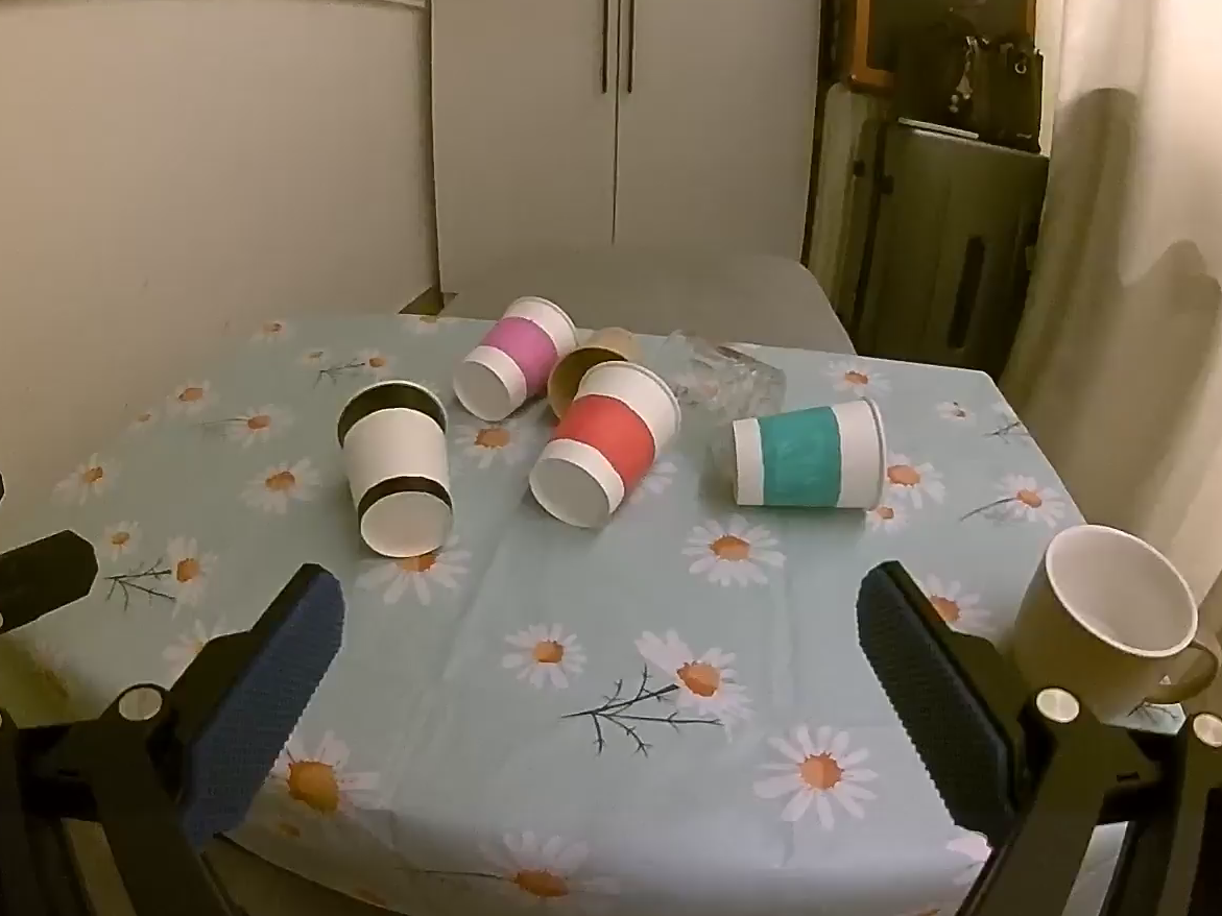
Which of the image's two halves, right or left, should you print if you want the teal-banded cup seen at (809, 458) in the print?
right

Right or left: which direction should I push the teal-banded cup seen at (809, 458) to close its gap with the photo's centre line?
left

Suppose the picture is spun 180°: on which side of the red-banded cup seen at (617, 425) does the black-and-white paper cup seen at (391, 430) land, left or right?
right

Sharing only one half of the picture, left or right, which half would mostly leave out the black-and-white paper cup seen at (391, 430)?
right

